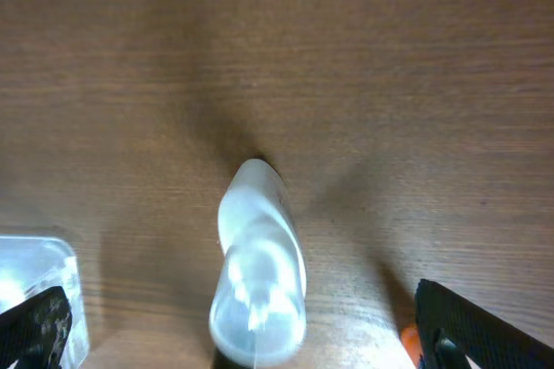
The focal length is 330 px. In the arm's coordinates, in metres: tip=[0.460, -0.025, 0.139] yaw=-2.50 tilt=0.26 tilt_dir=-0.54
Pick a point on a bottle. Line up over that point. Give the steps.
Bottle: pixel (258, 306)
Spot straight below the gripper: (236, 262)
Error right in the picture ≈ 0.008 m
Error up in the picture ≈ -0.015 m
Picture right, in the arm's axes = (cos(yaw), sin(yaw)) = (cos(-2.50), sin(-2.50)) = (-0.801, -0.598)
Picture up, in the arm's axes = (-sin(yaw), cos(yaw)) = (0.598, -0.801)
Move = error right · picture right + error up · picture up = 0.008 · (-0.801, -0.598) + (-0.015) · (0.598, -0.801) = (-0.015, 0.007) m
Goal = tip + move = (0.460, -0.025) + (-0.015, 0.007) = (0.445, -0.018) m
Length of the move = √((-0.015)² + 0.007²) = 0.017 m
Already lined up (within 0.02 m)? 0.017 < 0.02, so yes
